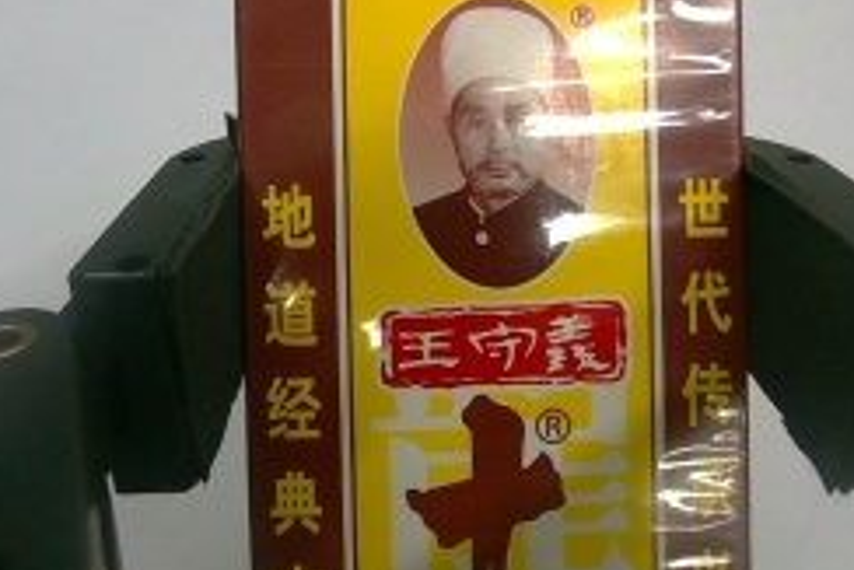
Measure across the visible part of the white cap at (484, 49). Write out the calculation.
Real size ≈ 1.3 cm
Edge pixels: (441, 57), (551, 38)
Apparent size = √((551 - 441)² + (57 - 38)²) = 112 px
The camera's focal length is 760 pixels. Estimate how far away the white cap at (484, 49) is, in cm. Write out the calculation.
Depth = focal length · real size / apparent size = 760 · 1.3 / 112 = 8.8 cm
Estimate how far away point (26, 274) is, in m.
0.180
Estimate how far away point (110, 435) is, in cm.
7.1
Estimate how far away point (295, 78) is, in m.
0.089
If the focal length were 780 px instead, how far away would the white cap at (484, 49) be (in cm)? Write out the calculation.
Depth = focal length · real size / apparent size = 780 · 1.3 / 112 = 9.1 cm
